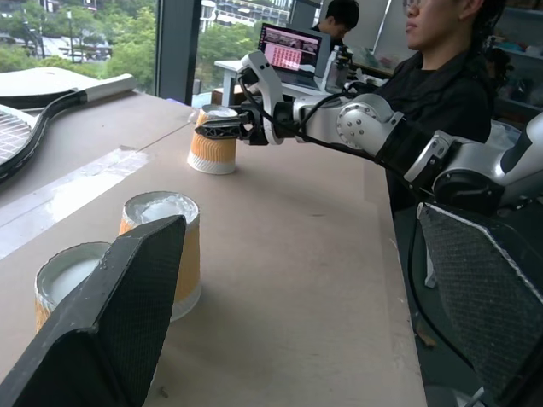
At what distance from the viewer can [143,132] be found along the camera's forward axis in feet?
1.75

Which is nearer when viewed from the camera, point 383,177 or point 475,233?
point 475,233

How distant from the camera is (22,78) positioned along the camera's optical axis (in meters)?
0.61

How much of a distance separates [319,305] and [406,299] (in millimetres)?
94

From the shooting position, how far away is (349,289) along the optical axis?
1.066 ft

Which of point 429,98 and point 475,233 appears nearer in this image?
point 475,233

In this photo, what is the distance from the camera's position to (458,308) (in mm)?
77

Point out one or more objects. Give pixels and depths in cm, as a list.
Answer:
- seated person (443,59): 84.6 cm
- laptop (293,49): 145.2 cm

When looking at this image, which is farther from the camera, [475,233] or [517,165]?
[517,165]

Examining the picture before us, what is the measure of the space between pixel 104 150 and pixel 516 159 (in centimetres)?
48.1

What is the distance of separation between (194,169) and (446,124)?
2.024ft

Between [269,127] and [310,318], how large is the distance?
228 millimetres

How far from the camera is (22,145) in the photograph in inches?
15.49

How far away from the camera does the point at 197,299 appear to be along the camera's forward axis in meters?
0.27

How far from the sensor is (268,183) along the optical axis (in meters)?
0.47

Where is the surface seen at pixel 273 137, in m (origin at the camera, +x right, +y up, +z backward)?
(0.003, 0.081, -0.414)

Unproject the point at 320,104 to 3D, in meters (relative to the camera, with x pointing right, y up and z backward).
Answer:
(0.056, 0.113, -0.383)

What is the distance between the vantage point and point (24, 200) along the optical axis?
33.3cm
